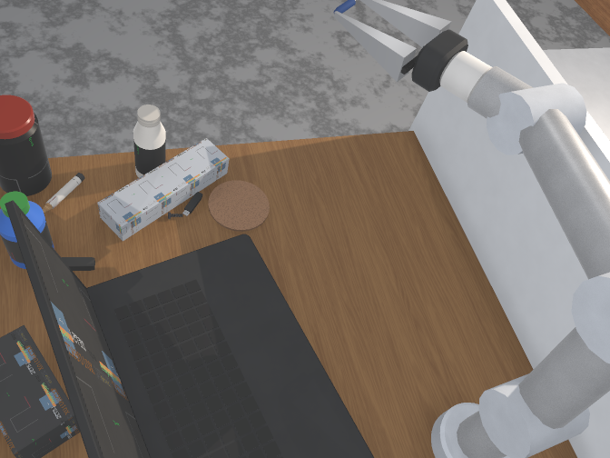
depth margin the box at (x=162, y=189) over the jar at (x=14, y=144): 10 cm.
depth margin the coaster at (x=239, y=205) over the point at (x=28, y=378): 25 cm.
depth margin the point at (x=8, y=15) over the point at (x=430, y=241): 98 cm.
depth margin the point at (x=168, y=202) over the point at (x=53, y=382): 20 cm.
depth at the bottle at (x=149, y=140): 75 cm.
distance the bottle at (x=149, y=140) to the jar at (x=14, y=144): 17 cm.
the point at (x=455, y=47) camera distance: 65 cm.
